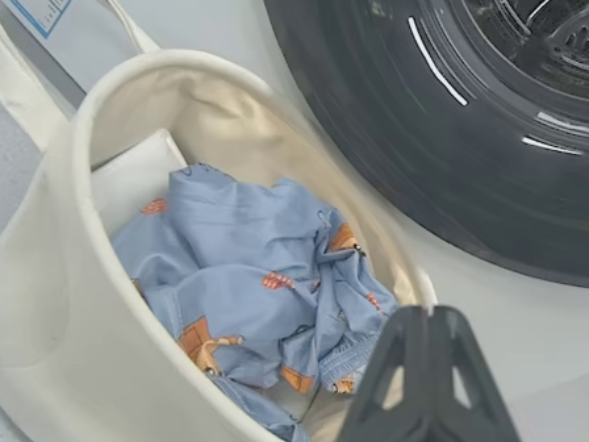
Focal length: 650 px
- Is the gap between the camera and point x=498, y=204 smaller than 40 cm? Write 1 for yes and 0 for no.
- 0
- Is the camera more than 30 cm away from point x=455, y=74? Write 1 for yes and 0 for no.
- 1
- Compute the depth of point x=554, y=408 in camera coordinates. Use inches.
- 39.0 in.
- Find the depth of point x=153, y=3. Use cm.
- 57.2 cm.
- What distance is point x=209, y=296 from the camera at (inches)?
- 17.0 in.
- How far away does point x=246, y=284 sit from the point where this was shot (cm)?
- 44.3 cm.
